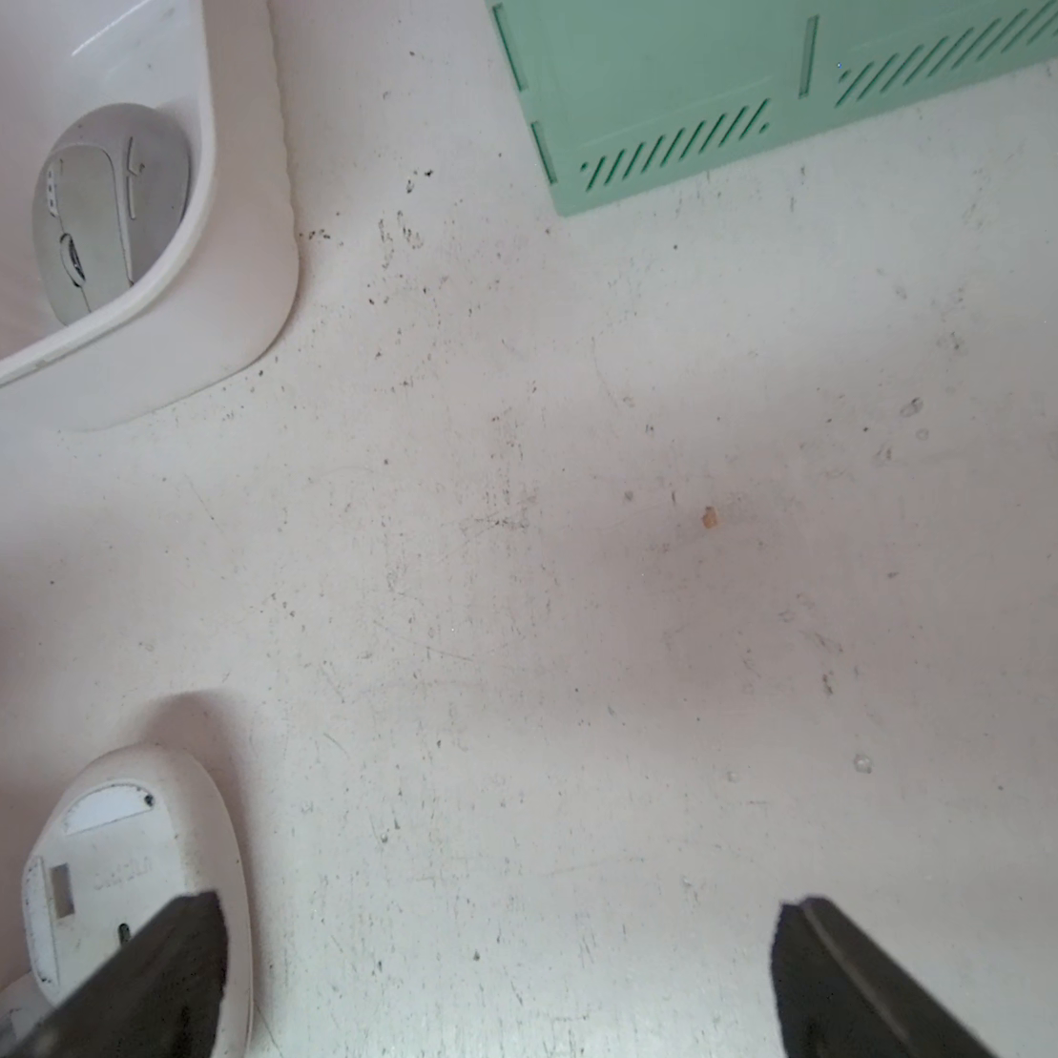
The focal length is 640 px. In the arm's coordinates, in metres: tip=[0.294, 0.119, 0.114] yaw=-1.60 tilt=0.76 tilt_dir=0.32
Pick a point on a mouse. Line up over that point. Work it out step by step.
Mouse: pixel (113, 188)
Spot straight below the gripper: (626, 836)
Error right in the image ≈ -0.201 m
Error up in the image ≈ 0.235 m
Image right, in the arm's axes = (cos(yaw), sin(yaw)) = (cos(-1.60), sin(-1.60)) = (-0.029, -1.000)
Image up, in the arm's axes = (-sin(yaw), cos(yaw)) = (1.000, -0.029)
Move = error right × image right + error up × image up = -0.201 × (-0.029, -1.000) + 0.235 × (1.000, -0.029) = (0.241, 0.194) m
Goal = tip + move = (0.294, 0.119) + (0.241, 0.194) = (0.535, 0.313) m
Distance to move = √(0.241² + 0.194²) = 0.309 m
Lined up before the move (within 0.02 m)? 0.309 ≥ 0.02, so no
